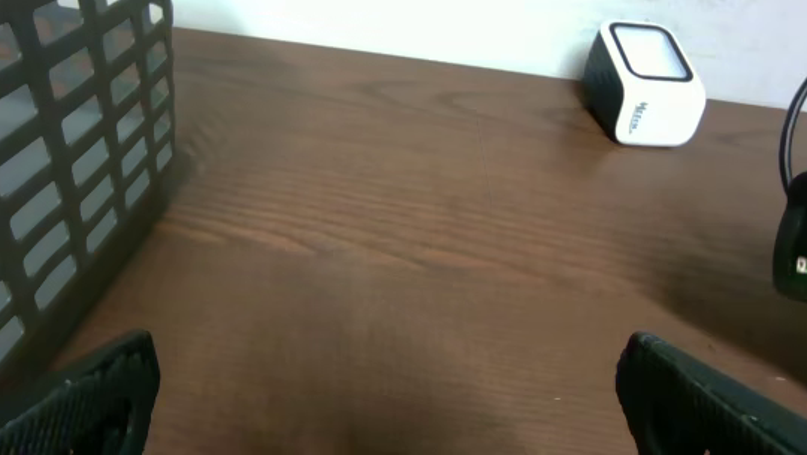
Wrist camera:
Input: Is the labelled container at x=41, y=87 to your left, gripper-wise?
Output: Yep
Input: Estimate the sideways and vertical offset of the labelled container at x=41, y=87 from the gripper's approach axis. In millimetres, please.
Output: Go 130 mm left and 25 mm up.
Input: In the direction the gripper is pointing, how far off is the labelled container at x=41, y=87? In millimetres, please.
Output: Around 110 mm forward.
